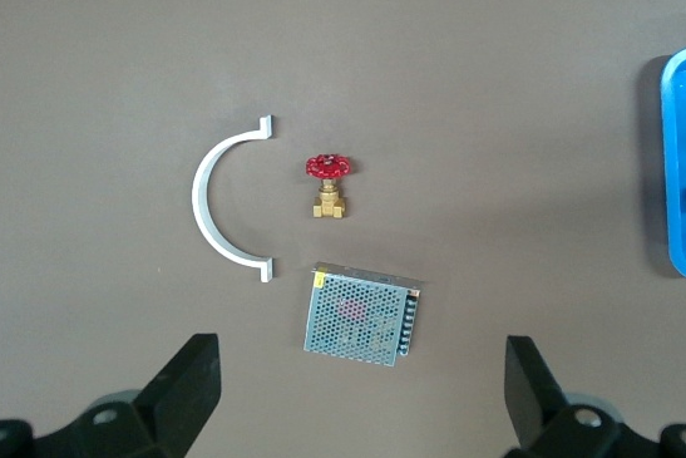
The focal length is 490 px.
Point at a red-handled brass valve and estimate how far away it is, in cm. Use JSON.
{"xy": [326, 167], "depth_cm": 55.2}
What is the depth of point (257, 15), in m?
0.57
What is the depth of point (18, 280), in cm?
62.1
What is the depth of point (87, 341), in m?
0.63
